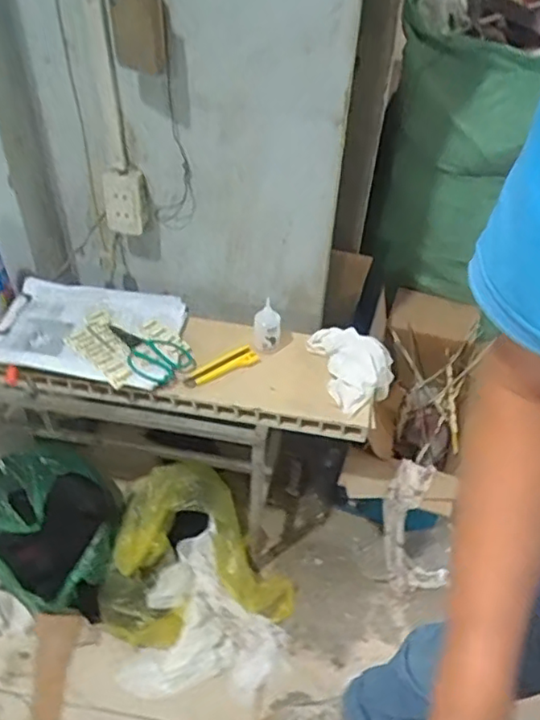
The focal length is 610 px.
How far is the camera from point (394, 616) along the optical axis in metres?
1.294

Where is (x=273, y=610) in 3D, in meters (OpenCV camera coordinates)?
(0.007, 0.527, 1.263)

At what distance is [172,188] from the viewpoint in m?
1.174

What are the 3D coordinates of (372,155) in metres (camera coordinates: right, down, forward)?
(0.214, -0.425, 1.290)

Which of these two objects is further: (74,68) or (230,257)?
(230,257)

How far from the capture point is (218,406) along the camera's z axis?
1.049 m

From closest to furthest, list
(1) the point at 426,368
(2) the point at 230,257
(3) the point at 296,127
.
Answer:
1. (3) the point at 296,127
2. (2) the point at 230,257
3. (1) the point at 426,368

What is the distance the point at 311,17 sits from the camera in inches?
37.54

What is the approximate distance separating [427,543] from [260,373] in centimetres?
62.6

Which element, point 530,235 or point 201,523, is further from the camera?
point 201,523

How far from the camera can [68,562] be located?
3.974ft

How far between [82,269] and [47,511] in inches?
19.34

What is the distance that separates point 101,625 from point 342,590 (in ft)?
1.686

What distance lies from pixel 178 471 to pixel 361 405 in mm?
457

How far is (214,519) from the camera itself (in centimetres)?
128.1

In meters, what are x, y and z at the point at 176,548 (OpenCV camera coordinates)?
(-0.194, 0.392, 1.263)

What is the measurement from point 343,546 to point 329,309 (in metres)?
0.548

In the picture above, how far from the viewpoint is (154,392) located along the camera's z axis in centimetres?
103.8

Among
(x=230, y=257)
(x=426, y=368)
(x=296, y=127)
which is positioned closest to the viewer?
(x=296, y=127)

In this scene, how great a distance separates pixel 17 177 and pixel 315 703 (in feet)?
3.664

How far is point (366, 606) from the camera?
1.310 meters

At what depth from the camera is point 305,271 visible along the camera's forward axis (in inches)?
49.51

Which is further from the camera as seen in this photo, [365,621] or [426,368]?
[426,368]
